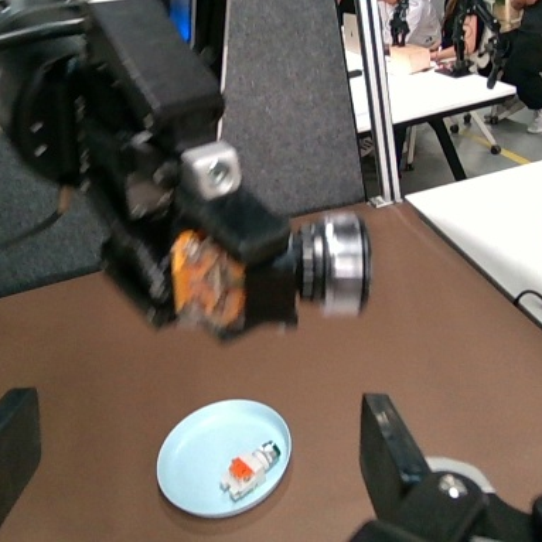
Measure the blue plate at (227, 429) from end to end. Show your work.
Real size ≈ 17.9 cm
Edge pixels: (176, 505), (272, 409)
Size in the image = √((272 − 176)² + (505 − 409)²) = 136 px
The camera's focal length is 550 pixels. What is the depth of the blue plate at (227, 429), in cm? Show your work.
Distance = focal length × real size ÷ size in the image = 550 × 17.9 ÷ 136 = 72.4 cm
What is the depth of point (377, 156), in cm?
130.2
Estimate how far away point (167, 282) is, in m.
0.239
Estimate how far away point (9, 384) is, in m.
1.004
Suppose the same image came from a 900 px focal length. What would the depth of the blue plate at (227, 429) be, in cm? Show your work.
Distance = focal length × real size ÷ size in the image = 900 × 17.9 ÷ 136 = 118.5 cm
